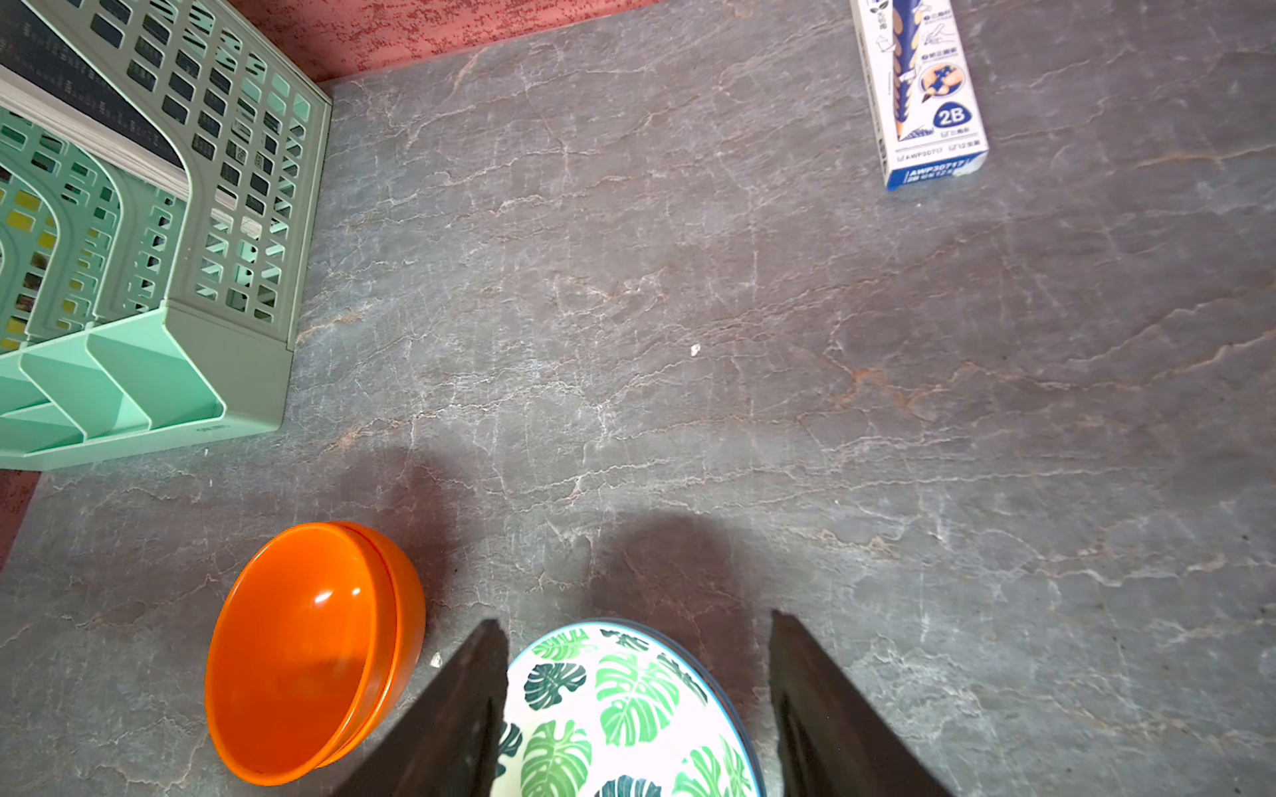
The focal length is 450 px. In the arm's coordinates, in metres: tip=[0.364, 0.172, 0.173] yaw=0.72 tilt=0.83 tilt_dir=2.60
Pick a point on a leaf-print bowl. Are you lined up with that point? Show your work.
Leaf-print bowl: at (622, 710)
Going straight down, the gripper lands at: (724, 587)
Error right in the picture ~ -0.050 m
Error up in the picture ~ -0.052 m
Picture right, in the arm's axes = (cos(yaw), sin(yaw)) = (cos(0.72), sin(0.72)) = (0.752, 0.659)
Picture up, in the arm's axes = (-sin(yaw), cos(yaw)) = (-0.659, 0.752)
Move = error right * picture right + error up * picture up = -0.050 * (0.752, 0.659) + (-0.052) * (-0.659, 0.752) = (-0.003, -0.072) m
New position = tip + move = (0.364, 0.172) + (-0.003, -0.072) = (0.361, 0.100) m
Distance to move = sqrt((-0.003)**2 + (-0.072)**2) = 0.072 m
Lined up (within 0.02 m)? 0.072 >= 0.02, so no
